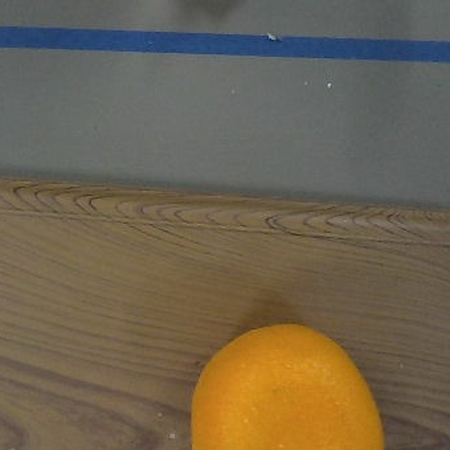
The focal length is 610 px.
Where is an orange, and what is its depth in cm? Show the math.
Position in the image: (287, 396)
Edges: (195, 389), (369, 389)
Apparent size = 369 - 195 = 174 px
Actual size ~ 7.0 cm
Depth = focal length * actual size / apparent size = 610 * 7.0 / 174 = 24.5 cm
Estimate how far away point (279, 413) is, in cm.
23.5
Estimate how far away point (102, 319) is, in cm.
27.8
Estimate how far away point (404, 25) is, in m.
0.30
